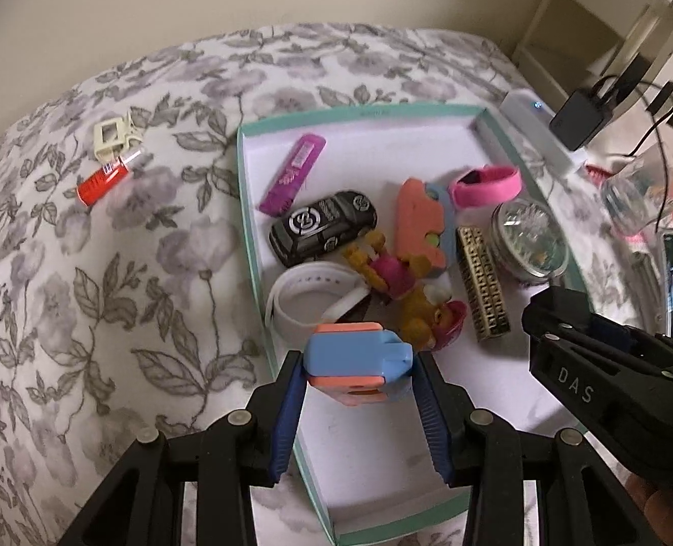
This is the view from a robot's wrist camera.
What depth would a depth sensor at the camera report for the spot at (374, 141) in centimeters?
about 24.8 cm

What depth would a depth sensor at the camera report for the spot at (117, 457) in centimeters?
about 14.7 cm

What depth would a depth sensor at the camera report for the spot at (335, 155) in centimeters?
about 24.0 cm

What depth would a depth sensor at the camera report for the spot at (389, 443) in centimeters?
about 16.6 cm

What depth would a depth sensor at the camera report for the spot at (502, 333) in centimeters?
about 17.6 cm

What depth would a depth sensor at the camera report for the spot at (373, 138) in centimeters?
about 24.9 cm

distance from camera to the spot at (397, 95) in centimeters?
about 28.0 cm

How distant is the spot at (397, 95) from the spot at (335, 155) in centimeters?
about 11.5 cm

